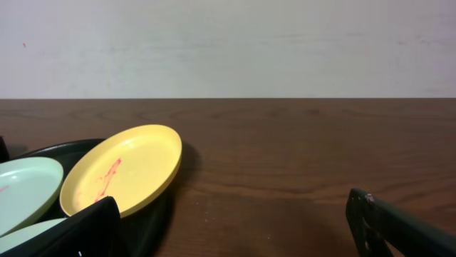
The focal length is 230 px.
Horizontally, the yellow plate at (125, 170) is offset from the gripper to the left.
The remaining forward travel before the fingers are even with the yellow plate at (125, 170) is 22.9 cm.
